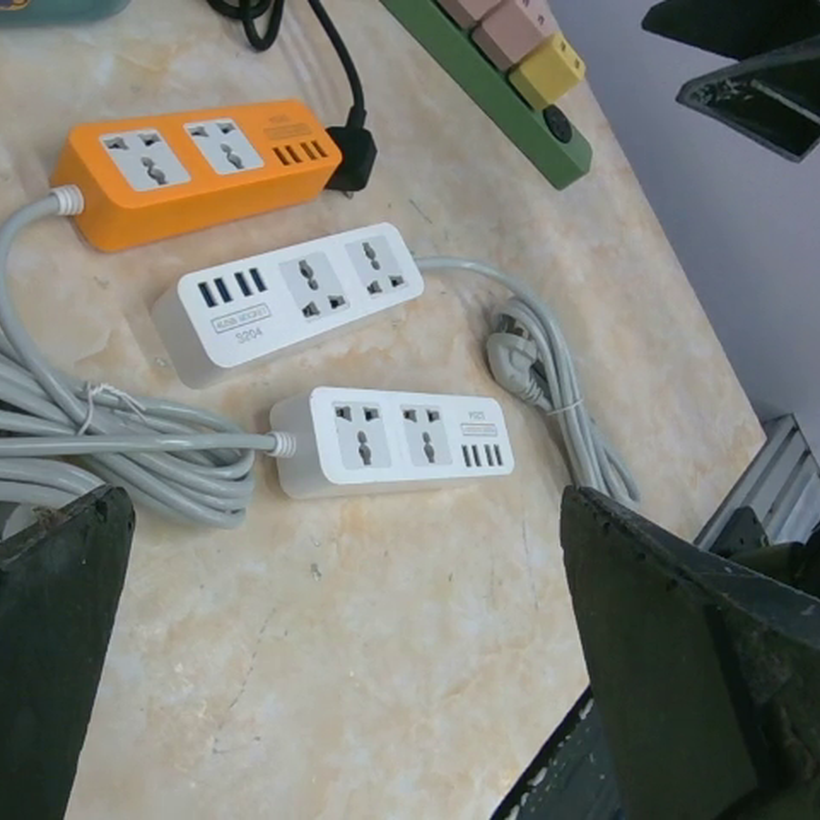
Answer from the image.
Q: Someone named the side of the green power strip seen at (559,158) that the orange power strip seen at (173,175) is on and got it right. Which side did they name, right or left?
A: left
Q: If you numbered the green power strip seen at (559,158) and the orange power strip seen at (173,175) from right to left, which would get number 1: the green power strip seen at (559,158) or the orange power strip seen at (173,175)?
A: the green power strip
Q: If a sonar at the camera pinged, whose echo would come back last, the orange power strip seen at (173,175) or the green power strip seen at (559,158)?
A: the green power strip
